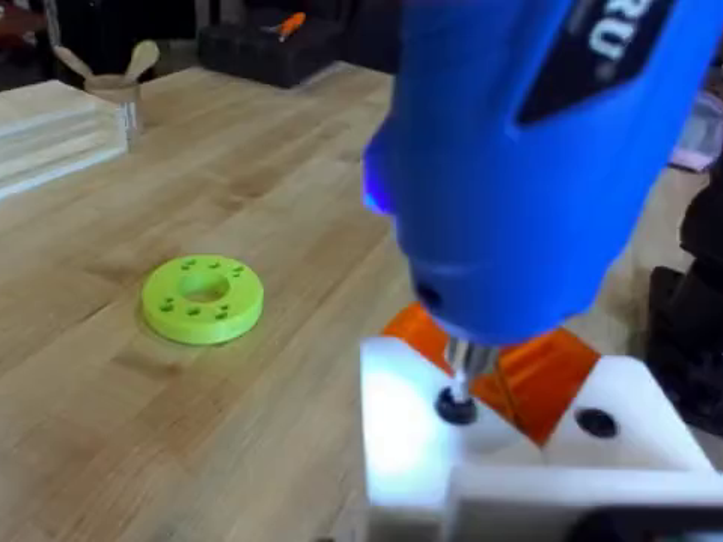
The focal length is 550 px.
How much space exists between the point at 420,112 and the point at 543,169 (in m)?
0.026

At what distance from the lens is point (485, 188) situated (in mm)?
108

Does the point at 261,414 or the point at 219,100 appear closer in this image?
the point at 261,414

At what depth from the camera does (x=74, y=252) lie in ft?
1.474

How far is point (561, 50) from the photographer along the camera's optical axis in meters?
0.093

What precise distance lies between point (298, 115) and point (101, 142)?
0.280 m

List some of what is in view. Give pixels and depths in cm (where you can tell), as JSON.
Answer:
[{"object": "white wooden box", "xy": [5, 139], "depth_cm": 49.9}, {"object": "white holder", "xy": [419, 437]}, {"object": "lime-green disc", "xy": [204, 295], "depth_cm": 41.7}]

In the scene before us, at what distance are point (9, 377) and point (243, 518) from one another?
180mm

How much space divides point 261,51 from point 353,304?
535mm

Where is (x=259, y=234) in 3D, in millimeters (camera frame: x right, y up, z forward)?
(-96, 35, 510)

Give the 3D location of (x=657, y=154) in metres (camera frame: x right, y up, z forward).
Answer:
(0.058, 0.023, 0.112)

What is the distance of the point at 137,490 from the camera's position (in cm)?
29.1

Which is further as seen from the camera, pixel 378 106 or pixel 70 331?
pixel 378 106

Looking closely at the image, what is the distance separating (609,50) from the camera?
0.093 meters

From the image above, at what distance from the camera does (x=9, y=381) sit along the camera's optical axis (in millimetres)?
335

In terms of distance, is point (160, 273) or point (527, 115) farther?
point (160, 273)

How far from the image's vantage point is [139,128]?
2.098 ft

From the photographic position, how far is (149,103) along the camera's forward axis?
0.725 m
